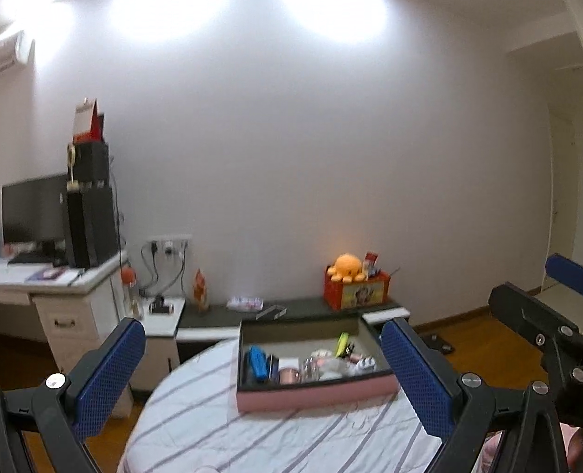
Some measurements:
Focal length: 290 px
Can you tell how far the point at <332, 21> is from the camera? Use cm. 138.7 cm
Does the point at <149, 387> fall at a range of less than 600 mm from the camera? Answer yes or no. no
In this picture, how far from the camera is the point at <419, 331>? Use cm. 187.0 cm
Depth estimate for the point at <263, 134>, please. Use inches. 56.4 in
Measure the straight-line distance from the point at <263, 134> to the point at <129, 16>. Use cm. 115.6 cm
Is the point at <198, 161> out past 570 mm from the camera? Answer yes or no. yes
